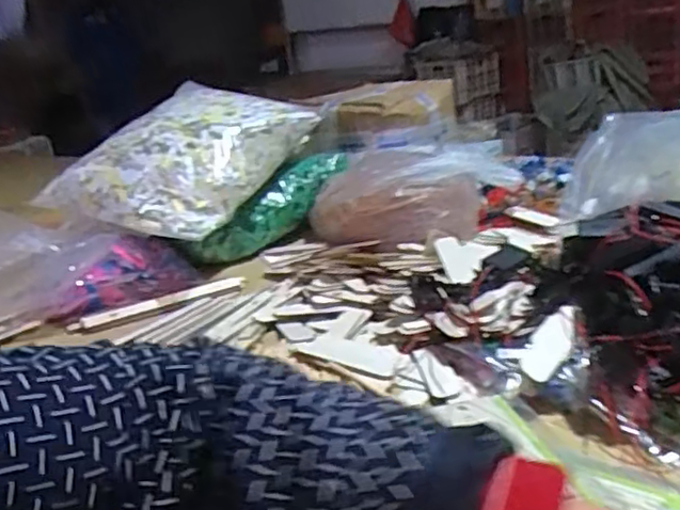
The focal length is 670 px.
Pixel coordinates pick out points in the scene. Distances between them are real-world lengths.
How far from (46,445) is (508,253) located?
0.544 m

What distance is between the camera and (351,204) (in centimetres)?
97.4

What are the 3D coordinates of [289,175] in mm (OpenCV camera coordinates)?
(-78, -125, 1065)

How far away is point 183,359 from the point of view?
0.323 meters

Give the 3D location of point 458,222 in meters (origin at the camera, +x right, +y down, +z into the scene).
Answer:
(0.172, -0.047, 0.965)

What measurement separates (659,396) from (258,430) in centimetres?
35.8

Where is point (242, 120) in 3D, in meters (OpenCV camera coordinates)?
(-0.143, -0.199, 1.004)

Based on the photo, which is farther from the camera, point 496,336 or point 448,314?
point 448,314

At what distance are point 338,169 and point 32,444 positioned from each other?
2.823 ft

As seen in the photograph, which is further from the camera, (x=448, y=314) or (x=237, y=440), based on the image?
(x=448, y=314)

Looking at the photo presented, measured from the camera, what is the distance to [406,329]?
70.2 cm

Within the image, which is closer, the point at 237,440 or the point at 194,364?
the point at 237,440

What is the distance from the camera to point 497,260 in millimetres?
709

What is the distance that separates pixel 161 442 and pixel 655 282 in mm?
403

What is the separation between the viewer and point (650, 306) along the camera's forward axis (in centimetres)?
51.7

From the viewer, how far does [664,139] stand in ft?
2.834

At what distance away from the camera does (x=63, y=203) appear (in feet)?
3.085

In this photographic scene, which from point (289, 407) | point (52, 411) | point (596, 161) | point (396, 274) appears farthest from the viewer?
point (596, 161)

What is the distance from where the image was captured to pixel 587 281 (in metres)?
0.592

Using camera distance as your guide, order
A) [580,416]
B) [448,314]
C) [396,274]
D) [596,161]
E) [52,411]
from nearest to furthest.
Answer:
[52,411] < [580,416] < [448,314] < [396,274] < [596,161]

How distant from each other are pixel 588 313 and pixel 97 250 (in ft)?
2.009

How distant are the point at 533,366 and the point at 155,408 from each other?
0.372m

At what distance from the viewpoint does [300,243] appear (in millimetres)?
1027
